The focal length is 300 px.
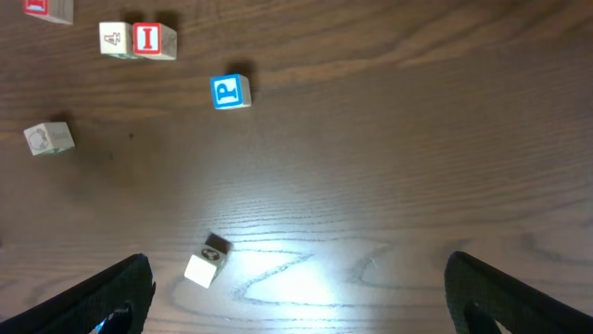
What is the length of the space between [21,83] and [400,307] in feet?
1.69

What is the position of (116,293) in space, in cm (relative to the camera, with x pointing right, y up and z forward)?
(-4.6, -3.3, 7.8)

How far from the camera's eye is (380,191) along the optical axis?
0.31 metres

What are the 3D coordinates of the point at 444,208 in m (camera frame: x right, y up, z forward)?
(0.153, -0.043, 0.304)

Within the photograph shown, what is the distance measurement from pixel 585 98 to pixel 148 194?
1.489 ft

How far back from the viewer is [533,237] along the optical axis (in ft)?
0.97

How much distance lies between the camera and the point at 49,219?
0.39 m

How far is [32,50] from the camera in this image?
0.35 metres

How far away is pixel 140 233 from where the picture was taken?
36.7cm

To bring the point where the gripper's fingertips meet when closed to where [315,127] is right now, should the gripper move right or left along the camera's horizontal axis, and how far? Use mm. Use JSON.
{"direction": "right", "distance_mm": 23}

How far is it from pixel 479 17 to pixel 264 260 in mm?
326

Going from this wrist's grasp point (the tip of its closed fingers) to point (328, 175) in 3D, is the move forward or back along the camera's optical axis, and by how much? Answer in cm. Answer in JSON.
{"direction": "forward", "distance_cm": 22.3}

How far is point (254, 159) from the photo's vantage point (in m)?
0.33

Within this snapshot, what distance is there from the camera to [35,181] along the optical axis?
38.0cm

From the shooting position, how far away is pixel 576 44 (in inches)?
10.37

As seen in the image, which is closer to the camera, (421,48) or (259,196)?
(421,48)

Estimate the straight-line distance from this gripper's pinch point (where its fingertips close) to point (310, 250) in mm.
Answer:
248

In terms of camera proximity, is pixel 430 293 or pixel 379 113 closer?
pixel 379 113

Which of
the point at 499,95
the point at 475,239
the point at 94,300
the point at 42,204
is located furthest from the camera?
the point at 42,204

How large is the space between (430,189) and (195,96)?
10.50 inches

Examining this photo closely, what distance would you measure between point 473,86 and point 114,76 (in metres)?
0.38

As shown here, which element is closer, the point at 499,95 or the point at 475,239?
the point at 499,95

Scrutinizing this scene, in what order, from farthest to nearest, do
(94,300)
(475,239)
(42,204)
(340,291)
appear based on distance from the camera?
(42,204)
(340,291)
(475,239)
(94,300)

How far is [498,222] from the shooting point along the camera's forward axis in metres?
0.30

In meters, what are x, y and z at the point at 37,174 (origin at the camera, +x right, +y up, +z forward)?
(-0.326, -0.012, 0.378)

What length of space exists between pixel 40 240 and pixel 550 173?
0.60 metres

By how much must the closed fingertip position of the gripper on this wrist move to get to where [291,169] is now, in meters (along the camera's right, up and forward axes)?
(-0.002, 0.031, 0.229)
